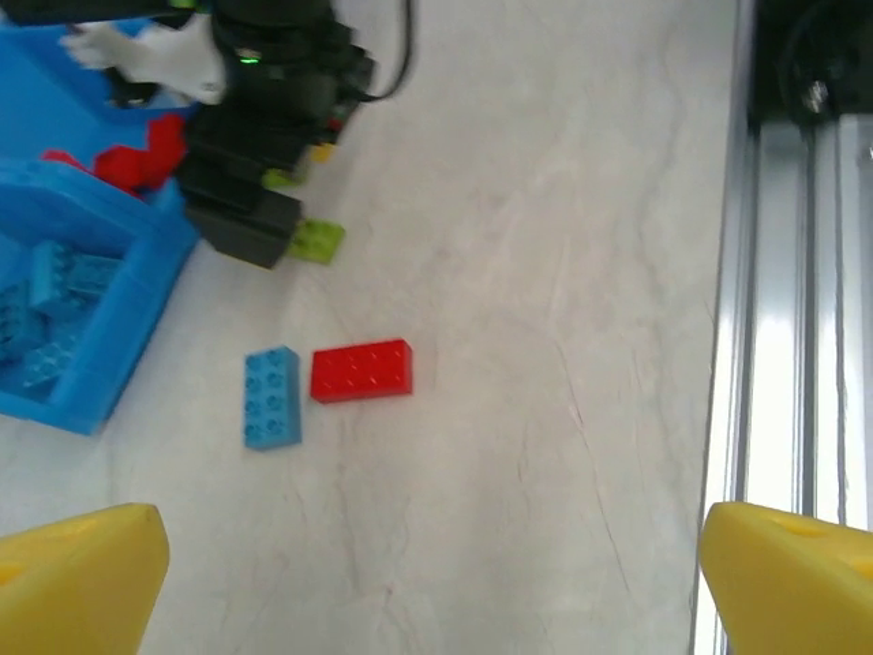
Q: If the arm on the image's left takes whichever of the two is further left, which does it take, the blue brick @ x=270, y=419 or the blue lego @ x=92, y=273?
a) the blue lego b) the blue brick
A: a)
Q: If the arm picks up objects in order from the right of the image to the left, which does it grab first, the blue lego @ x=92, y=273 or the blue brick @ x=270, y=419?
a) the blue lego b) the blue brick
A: b)
